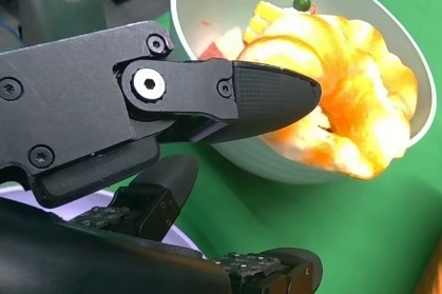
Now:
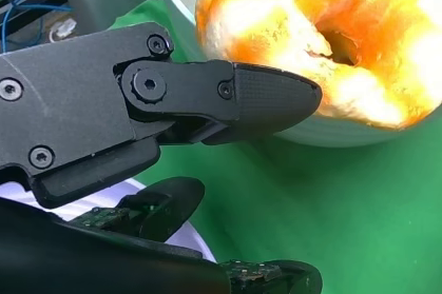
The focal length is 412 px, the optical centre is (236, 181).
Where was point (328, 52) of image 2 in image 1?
[328, 126]
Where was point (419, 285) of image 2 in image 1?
[353, 289]
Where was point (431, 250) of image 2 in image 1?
[360, 262]
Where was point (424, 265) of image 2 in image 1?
[355, 274]
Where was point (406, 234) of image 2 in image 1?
[342, 251]
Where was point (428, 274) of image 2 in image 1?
[359, 281]
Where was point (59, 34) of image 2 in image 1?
out of view
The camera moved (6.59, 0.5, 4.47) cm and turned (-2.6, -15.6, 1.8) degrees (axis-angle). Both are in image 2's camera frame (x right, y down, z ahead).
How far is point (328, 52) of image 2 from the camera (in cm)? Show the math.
Same point in image 1: (328, 126)
Lens distortion: small
Without the rotation = (328, 126) rotated by (2.6, 15.6, -1.8) degrees = (456, 95)
Parallax in x = 456 - 328 = 128 px
Pixels from centre = 456 - 236 = 220 px
Depth = (focal length * move right - pixels from centre * move ahead) / parallax = (412 * 6.59 - 220 * 4.47) / 128 = (2715.08 - 983.4) / 128 = 1731.68 / 128 = 13.5 cm
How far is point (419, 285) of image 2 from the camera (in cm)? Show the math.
Same point in image 1: (353, 289)
Lens distortion: small
Without the rotation = (353, 289) rotated by (2.6, 15.6, -1.8) degrees = (489, 276)
Parallax in x = 489 - 419 = 70 px
Pixels from centre = 489 - 236 = 253 px
Depth = (focal length * move right - pixels from centre * move ahead) / parallax = (412 * 6.59 - 253 * 4.47) / 70 = (2715.08 - 1130.91) / 70 = 1584.17 / 70 = 22.6 cm
